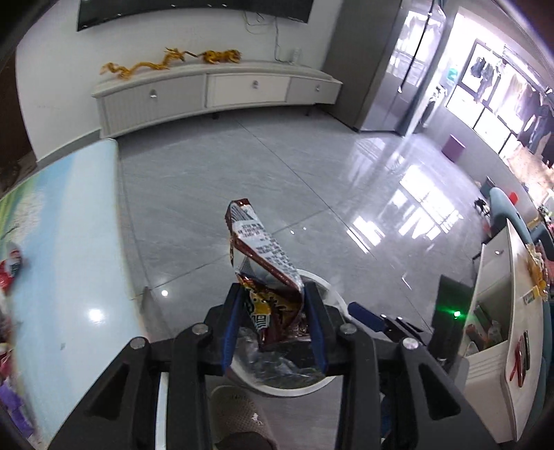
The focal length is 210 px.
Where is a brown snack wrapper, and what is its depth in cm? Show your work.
Position in the image: (262, 268)
Edges: (238, 278), (290, 261)
Apparent span = √((290 - 238)² + (278 - 261)²) = 55 px
True span ≈ 2.9 cm
Distance = focal length · true span / apparent span = 210 · 2.9 / 55 = 11.1 cm
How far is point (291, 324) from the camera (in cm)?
11.0
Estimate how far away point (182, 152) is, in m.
1.01
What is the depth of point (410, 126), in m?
1.99
